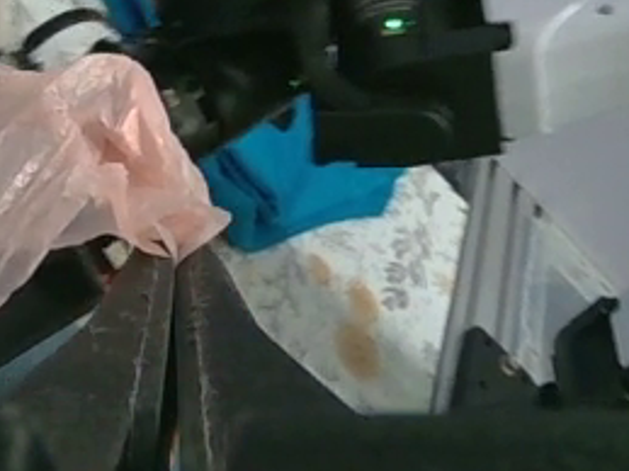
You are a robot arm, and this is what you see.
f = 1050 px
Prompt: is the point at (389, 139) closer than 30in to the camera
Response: Yes.

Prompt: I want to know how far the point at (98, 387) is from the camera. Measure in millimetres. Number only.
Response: 91

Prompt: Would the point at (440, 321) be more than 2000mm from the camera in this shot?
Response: No.

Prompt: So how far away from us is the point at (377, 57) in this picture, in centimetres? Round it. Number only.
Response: 40

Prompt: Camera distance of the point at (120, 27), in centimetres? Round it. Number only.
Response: 64

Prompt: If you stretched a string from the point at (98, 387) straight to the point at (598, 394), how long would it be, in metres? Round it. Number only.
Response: 0.55

